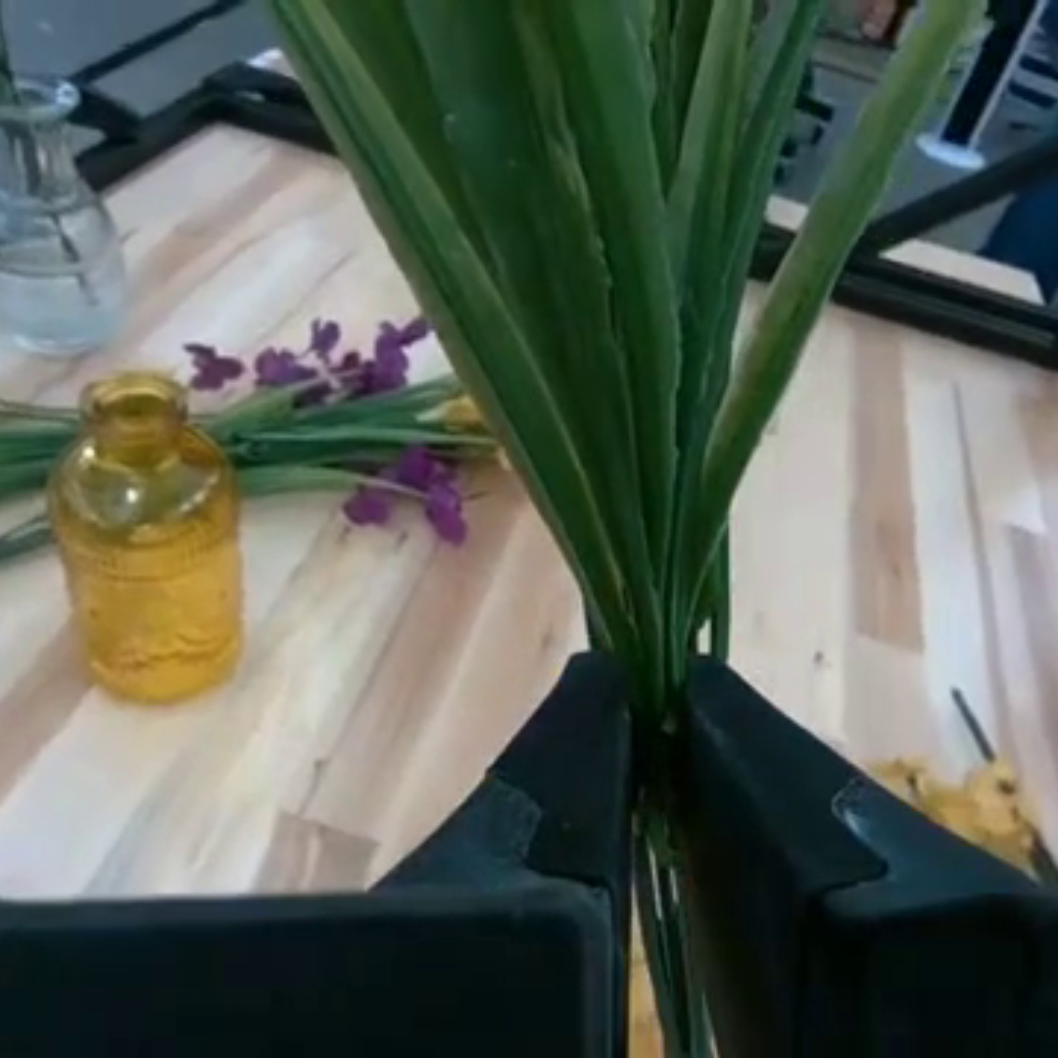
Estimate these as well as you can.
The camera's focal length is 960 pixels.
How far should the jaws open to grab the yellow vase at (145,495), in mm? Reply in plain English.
Measured across, the yellow vase at (145,495) comes to 58 mm.

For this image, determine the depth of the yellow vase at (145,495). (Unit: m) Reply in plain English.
The yellow vase at (145,495) appears at a camera distance of 0.319 m.

